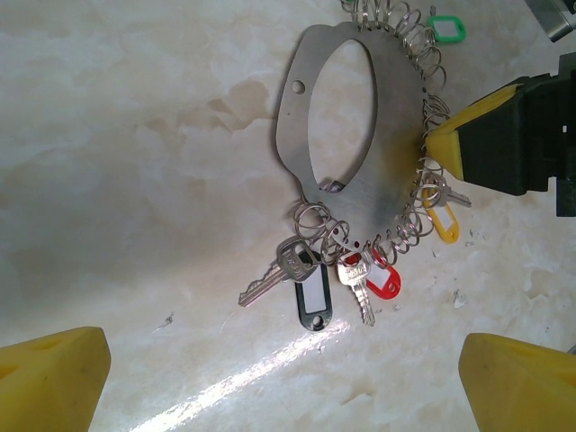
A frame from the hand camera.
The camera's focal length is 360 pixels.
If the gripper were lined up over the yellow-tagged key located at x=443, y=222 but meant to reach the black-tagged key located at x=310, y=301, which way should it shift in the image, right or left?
left
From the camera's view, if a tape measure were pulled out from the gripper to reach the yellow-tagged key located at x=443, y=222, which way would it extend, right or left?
right
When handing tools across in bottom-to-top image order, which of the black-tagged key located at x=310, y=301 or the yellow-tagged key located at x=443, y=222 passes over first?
the black-tagged key
